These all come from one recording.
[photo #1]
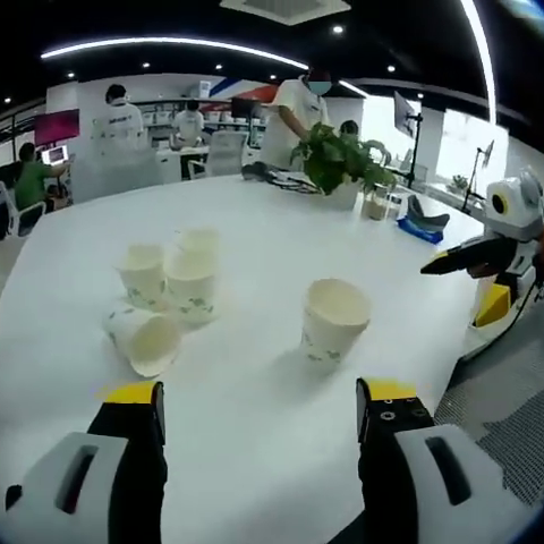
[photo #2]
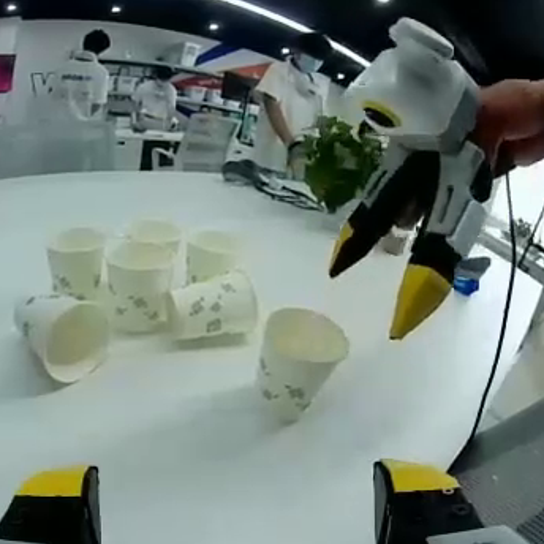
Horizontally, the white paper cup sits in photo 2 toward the left.
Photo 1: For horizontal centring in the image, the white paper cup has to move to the right.
